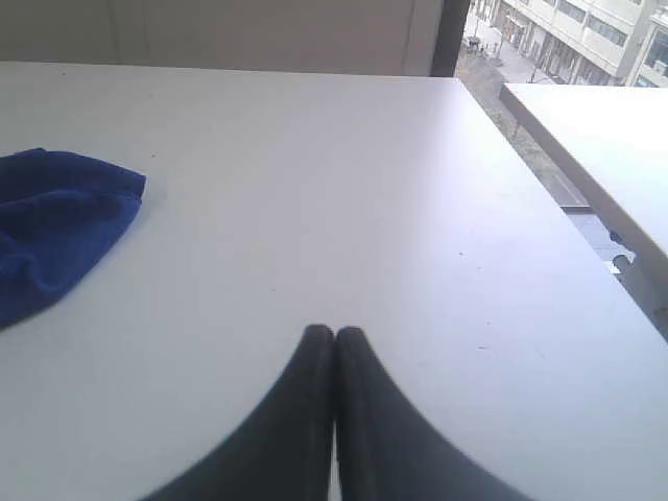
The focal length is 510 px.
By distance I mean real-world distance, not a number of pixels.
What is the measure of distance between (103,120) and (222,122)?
0.124 m

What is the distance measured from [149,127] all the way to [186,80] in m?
0.146

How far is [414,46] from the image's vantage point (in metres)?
0.830

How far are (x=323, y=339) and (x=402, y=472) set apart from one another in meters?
0.045

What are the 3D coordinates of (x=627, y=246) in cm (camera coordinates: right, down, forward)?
(26.2, 1.7, 46.1)

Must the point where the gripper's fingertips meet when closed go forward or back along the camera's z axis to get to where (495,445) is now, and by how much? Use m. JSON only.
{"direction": "forward", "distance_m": 0.150}

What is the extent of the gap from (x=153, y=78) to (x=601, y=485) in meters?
0.631

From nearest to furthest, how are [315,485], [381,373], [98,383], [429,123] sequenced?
[315,485], [381,373], [98,383], [429,123]

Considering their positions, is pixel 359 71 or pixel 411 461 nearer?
pixel 411 461

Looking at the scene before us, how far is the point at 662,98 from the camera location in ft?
2.330

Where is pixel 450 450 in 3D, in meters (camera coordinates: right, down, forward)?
(0.016, 0.031, 0.072)

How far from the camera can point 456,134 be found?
577 mm

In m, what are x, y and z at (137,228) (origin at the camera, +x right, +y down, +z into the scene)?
(-0.153, 0.000, 0.404)

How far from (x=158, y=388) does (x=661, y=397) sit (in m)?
0.287

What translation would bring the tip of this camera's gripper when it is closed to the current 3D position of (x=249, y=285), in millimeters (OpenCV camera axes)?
(-57, 8, 238)

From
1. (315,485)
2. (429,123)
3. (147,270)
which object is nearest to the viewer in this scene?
(315,485)

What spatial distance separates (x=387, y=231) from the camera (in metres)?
0.421

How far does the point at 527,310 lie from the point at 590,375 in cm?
5.7

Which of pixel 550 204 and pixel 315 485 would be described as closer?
pixel 315 485

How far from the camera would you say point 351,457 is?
71 mm

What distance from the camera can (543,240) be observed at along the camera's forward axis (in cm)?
42.0

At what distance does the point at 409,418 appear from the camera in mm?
80

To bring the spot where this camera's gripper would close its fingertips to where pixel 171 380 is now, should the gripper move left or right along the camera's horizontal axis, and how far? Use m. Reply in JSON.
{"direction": "left", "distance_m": 0.090}

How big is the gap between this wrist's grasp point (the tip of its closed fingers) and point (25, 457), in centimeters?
21.3

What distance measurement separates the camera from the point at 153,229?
0.404m

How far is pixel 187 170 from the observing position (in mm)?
482

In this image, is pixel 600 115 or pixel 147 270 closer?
pixel 147 270
